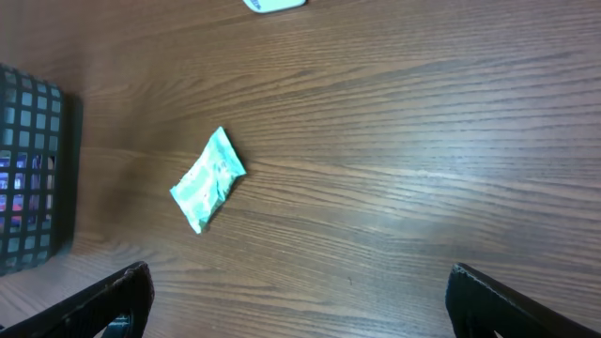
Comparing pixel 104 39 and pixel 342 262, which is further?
pixel 104 39

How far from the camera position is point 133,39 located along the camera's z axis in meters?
0.567

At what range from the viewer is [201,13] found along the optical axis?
0.493 meters

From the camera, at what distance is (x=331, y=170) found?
1.217 feet

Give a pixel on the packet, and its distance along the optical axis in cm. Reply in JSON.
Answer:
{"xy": [208, 178], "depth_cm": 42.3}

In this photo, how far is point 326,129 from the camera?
37.9 cm

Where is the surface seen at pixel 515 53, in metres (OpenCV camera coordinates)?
(0.214, -0.113, 0.297)

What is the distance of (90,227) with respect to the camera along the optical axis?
57.8 centimetres

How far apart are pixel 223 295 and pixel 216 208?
12.3 centimetres

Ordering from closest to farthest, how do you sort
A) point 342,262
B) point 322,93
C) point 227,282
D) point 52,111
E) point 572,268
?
point 572,268
point 342,262
point 322,93
point 227,282
point 52,111

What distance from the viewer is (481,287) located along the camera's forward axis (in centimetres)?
7.7

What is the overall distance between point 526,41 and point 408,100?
0.389 feet

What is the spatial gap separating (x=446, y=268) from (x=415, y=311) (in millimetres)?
56

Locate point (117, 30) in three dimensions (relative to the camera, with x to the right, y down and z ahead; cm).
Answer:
(-35.3, -26.9, 59.2)

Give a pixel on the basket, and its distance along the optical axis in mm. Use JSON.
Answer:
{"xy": [27, 169], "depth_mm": 523}

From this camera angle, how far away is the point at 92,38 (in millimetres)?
630

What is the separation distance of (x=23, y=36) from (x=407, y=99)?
96.6cm

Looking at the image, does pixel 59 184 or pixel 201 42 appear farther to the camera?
pixel 59 184

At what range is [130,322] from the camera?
0.083 meters
